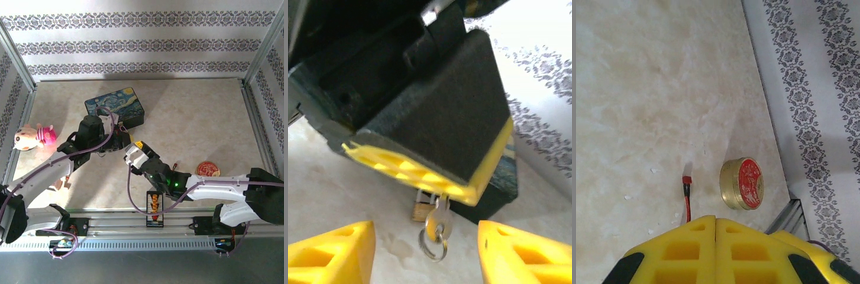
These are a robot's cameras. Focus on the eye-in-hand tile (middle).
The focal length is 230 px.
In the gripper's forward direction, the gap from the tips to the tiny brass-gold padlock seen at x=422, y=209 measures 17.7 centimeters.
